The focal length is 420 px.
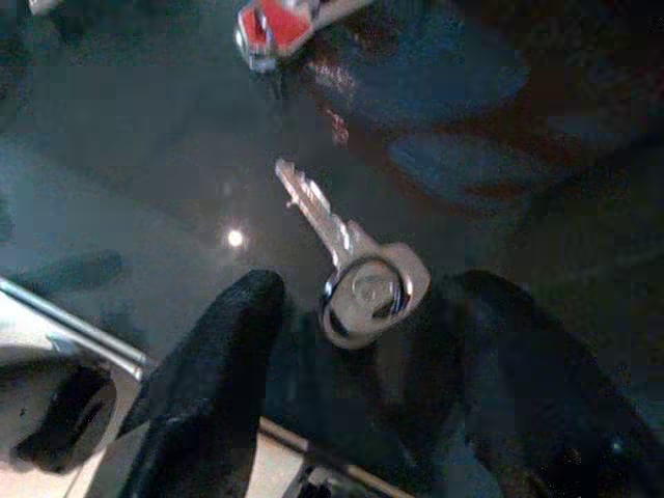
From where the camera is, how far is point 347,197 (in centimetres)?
13.8

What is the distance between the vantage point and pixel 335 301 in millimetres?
107

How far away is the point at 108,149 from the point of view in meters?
0.136

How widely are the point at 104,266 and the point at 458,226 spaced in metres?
0.106

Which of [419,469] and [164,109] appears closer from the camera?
[419,469]

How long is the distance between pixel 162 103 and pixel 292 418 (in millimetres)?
107

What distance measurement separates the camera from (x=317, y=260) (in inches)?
4.91

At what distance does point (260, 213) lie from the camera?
0.423ft

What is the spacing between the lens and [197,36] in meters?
0.130

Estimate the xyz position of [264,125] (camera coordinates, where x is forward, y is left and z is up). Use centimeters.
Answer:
(13.7, 2.3, 3.9)

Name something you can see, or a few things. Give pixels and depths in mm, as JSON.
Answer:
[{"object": "small silver key", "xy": [354, 272], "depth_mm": 105}]

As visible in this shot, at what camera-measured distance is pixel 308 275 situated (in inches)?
4.88

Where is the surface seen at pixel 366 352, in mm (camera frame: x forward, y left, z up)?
(115, -9, -29)

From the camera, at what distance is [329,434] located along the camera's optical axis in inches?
4.33

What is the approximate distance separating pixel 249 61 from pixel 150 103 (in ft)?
0.118

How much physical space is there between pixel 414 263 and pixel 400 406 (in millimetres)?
39
